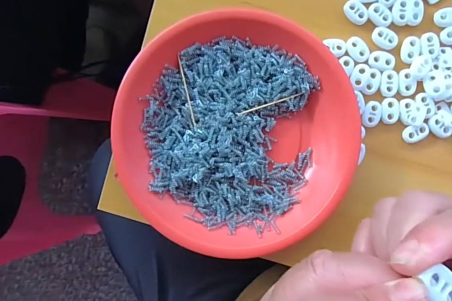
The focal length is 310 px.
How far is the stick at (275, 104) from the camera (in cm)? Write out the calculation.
Endpoints: (236, 115), (304, 94)
Physical size ≈ 5.9 cm
Size in the image = √((304 - 236)² + (115 - 94)²) = 71 px
Depth = focal length × physical size / size in the image = 310 × 5.9 / 71 = 25.8 cm
